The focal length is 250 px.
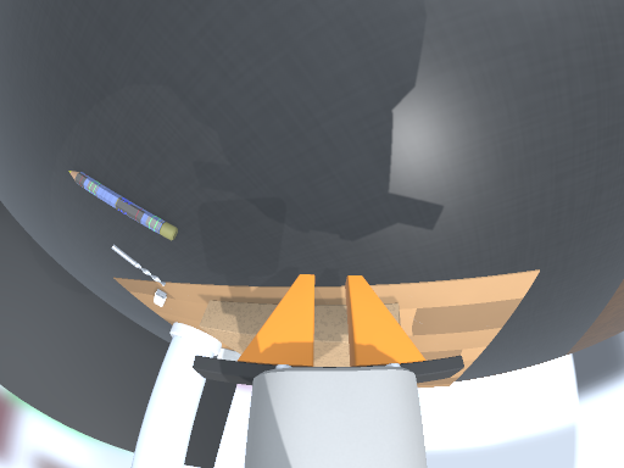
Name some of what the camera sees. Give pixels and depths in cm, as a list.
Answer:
- pencil (124, 206): 13.8 cm

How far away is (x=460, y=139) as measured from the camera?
8.0 centimetres

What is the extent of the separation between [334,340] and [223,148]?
0.460 ft

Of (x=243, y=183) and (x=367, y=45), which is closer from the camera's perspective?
(x=367, y=45)

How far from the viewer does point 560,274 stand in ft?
0.386

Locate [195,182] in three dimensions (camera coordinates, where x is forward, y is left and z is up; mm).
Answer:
(121, 61, 27)

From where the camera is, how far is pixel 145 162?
116 mm

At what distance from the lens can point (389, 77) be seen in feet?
0.230

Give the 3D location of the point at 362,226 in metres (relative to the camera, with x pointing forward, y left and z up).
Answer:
(0.123, -0.025, 0.004)

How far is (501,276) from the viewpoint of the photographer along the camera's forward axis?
0.129 meters

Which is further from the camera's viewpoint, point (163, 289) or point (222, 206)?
point (163, 289)

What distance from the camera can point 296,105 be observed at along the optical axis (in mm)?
84

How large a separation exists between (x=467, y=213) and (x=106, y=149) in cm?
20.3

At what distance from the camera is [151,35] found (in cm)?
6.5

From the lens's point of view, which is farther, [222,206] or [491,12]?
[222,206]

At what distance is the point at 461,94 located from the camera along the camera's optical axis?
0.067 meters

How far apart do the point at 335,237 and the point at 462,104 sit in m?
0.088

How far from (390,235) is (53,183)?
0.297 meters
